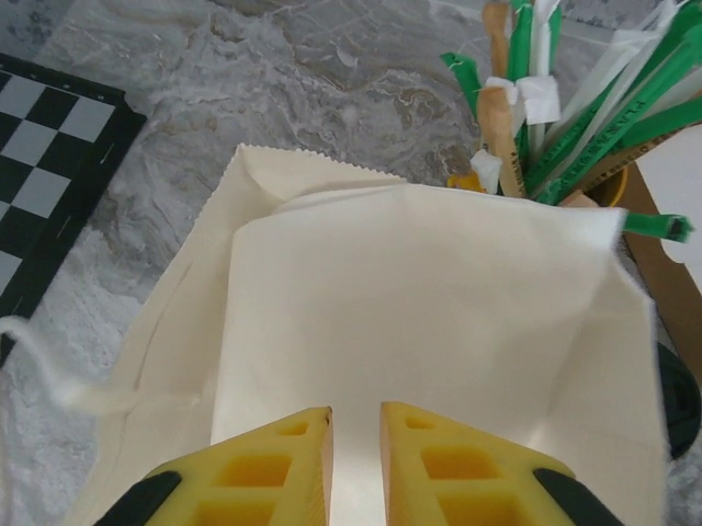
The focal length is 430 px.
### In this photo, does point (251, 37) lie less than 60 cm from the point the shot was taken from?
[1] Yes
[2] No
[1]

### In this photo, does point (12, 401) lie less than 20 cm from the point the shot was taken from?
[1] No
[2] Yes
[1]

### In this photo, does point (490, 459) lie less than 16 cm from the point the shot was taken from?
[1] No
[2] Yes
[2]

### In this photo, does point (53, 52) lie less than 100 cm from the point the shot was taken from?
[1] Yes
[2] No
[1]

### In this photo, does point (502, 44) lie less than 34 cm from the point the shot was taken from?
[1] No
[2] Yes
[2]

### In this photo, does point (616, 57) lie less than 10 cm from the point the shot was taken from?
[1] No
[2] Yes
[1]

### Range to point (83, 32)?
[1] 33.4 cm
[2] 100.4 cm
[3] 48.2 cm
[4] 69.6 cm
[3]

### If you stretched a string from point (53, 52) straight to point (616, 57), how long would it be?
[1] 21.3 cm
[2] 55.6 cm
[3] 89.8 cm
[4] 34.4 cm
[2]

